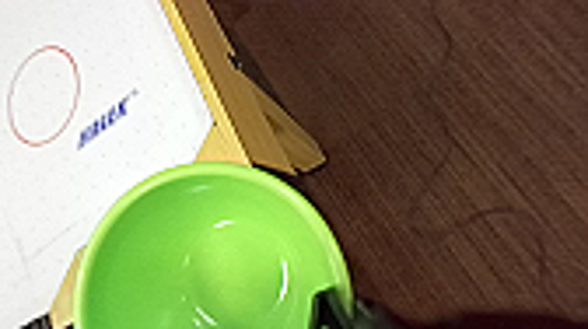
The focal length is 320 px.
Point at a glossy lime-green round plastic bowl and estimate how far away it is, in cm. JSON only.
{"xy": [211, 257], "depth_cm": 19.5}
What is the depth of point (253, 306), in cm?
18.4
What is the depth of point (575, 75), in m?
0.843
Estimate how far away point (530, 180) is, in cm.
85.4
